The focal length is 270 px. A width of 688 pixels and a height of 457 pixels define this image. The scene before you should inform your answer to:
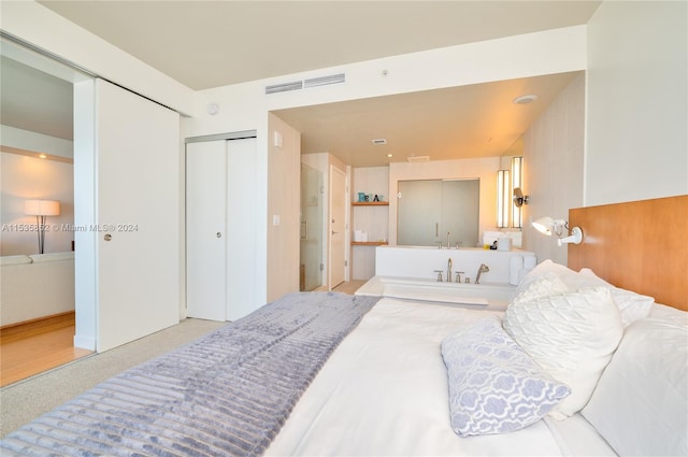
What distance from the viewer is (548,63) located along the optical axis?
202 centimetres

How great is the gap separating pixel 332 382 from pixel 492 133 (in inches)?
142

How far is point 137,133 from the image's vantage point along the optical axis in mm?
2518

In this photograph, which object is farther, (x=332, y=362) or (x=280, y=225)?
(x=280, y=225)

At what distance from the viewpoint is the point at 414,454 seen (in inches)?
24.4

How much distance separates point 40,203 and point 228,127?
3.68 metres

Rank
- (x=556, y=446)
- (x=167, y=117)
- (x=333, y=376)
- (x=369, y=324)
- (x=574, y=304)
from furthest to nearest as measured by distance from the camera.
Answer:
(x=167, y=117) > (x=369, y=324) > (x=333, y=376) > (x=574, y=304) > (x=556, y=446)

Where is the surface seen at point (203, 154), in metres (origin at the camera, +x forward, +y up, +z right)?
(3.08, 0.84, -1.59)

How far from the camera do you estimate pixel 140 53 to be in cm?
238

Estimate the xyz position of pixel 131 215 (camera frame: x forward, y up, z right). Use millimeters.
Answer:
(2484, 118, -1941)

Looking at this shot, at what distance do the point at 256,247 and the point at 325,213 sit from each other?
1776 millimetres

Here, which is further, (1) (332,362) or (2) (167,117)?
(2) (167,117)

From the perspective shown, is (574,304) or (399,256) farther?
(399,256)

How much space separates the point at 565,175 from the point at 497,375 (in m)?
2.12

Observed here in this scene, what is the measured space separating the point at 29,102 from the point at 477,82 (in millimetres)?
4575

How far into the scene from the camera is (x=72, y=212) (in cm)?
474

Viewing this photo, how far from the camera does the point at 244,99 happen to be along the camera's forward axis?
2.86 m

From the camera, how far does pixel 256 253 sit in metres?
2.92

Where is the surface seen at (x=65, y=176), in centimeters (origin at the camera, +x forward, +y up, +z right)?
(457, 87, -470)

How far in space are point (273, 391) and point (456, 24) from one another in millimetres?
2501

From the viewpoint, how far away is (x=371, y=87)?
243cm

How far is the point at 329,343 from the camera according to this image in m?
1.15

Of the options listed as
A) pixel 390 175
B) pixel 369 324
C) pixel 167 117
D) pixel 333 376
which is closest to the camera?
pixel 333 376
